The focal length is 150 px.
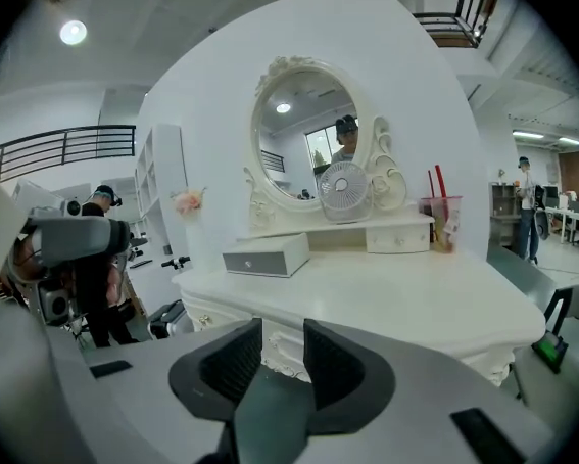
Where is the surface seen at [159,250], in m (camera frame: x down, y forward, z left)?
(0.188, 1.372, 1.432)

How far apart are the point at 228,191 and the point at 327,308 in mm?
819

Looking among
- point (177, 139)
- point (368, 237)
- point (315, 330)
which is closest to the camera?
point (315, 330)

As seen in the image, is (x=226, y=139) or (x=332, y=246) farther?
(x=226, y=139)

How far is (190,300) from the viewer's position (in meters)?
0.403

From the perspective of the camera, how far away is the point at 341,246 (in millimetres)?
535

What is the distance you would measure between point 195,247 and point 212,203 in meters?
0.538

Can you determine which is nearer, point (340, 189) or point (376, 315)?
point (376, 315)

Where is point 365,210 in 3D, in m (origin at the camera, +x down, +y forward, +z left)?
(-0.063, 0.412, -0.212)

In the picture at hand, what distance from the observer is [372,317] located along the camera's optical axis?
0.607 feet

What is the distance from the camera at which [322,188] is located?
19.00 inches

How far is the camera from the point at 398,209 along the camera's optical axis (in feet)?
1.446

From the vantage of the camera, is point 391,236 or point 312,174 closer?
point 391,236

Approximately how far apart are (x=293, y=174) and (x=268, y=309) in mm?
561

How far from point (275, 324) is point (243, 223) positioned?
64.4 centimetres

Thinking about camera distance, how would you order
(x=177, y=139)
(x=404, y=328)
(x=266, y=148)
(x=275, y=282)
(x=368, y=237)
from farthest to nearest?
(x=177, y=139) > (x=266, y=148) > (x=368, y=237) > (x=275, y=282) > (x=404, y=328)

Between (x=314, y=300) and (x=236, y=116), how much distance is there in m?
0.931

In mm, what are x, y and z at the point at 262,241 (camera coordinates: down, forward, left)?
(31, 495, 86)

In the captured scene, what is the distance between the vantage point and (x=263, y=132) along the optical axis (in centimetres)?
67.4

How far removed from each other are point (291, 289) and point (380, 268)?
210mm

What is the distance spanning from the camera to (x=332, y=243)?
0.550 metres

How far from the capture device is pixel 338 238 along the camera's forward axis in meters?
0.538

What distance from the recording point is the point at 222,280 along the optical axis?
1.366ft
